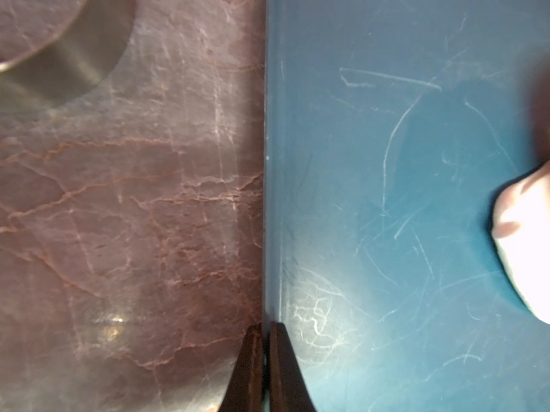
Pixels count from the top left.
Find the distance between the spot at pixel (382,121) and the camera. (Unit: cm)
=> 10.4
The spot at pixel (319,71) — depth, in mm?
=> 96
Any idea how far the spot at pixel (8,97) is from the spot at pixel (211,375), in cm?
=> 11.4
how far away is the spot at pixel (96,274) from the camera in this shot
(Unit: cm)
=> 8.3
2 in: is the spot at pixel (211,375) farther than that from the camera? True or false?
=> true
